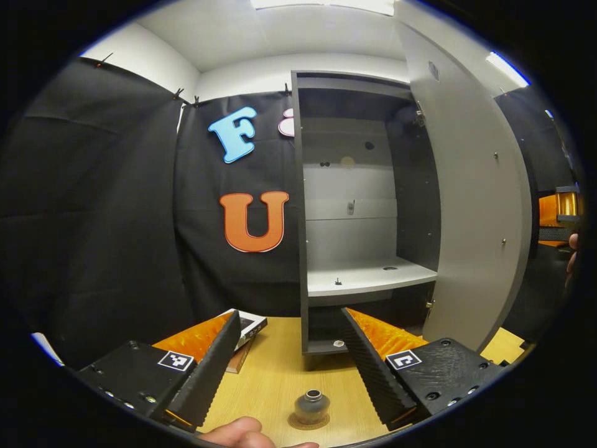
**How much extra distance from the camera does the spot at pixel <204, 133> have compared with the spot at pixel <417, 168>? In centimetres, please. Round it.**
The spot at pixel <204, 133> sits deeper in the scene than the spot at pixel <417, 168>, by 37 cm.

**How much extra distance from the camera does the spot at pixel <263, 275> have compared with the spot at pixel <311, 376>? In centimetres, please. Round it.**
The spot at pixel <263, 275> sits deeper in the scene than the spot at pixel <311, 376>, by 41 cm.

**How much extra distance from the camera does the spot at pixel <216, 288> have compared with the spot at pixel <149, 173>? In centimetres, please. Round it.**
The spot at pixel <216, 288> sits deeper in the scene than the spot at pixel <149, 173>, by 16 cm.

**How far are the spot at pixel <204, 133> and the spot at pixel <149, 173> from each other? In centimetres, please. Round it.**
Going straight from the spot at pixel <204, 133> to the spot at pixel <149, 173> covers 38 cm.

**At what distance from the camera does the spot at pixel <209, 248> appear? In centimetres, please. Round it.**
From the lens, the spot at pixel <209, 248> is about 81 cm away.

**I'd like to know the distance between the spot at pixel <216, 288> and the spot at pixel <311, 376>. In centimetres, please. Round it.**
Going straight from the spot at pixel <216, 288> to the spot at pixel <311, 376> covers 61 cm.

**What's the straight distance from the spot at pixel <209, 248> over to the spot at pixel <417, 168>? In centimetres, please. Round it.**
The spot at pixel <417, 168> lies at a distance from the spot at pixel <209, 248> of about 86 cm.

